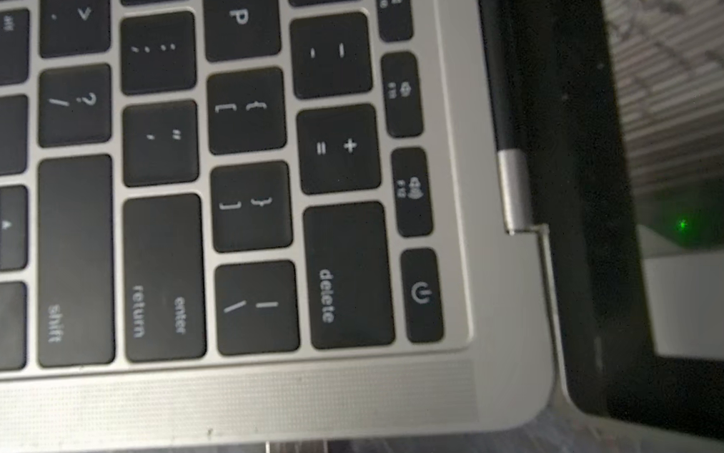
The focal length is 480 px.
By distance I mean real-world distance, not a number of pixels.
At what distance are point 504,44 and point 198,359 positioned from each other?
8.1 cm

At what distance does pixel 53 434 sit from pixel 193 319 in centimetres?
3.3

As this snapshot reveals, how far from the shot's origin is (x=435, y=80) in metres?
0.10

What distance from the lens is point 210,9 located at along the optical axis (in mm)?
93

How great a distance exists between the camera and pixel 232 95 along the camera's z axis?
9.2 centimetres

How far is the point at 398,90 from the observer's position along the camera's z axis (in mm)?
95

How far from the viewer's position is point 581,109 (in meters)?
0.09

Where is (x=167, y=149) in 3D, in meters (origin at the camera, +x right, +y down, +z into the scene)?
(-0.038, -0.014, 0.089)

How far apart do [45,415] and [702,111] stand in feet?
0.39

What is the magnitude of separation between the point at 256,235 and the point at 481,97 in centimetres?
5.0

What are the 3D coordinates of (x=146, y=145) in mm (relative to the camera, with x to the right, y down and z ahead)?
(-42, -15, 89)

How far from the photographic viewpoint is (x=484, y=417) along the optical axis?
0.09 m

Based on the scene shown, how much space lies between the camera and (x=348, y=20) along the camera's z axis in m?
0.10

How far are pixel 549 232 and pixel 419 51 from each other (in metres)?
0.04

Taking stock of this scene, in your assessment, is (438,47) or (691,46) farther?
(438,47)

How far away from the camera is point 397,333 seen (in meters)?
0.09

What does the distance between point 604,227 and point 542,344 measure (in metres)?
0.02

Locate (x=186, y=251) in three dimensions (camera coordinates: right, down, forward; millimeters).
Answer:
(-34, 4, 88)

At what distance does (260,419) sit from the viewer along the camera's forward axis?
86 mm
